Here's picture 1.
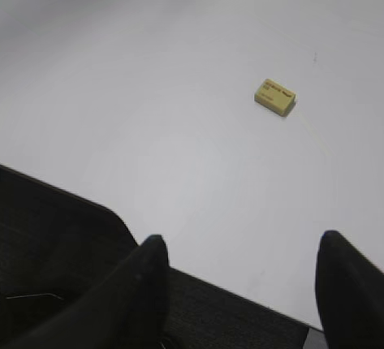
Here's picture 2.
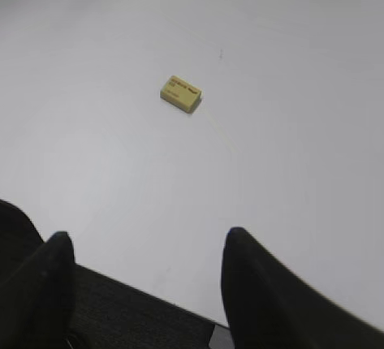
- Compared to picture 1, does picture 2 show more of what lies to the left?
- No
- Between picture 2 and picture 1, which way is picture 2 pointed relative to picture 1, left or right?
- Right
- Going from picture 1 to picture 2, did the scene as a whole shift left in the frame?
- Yes
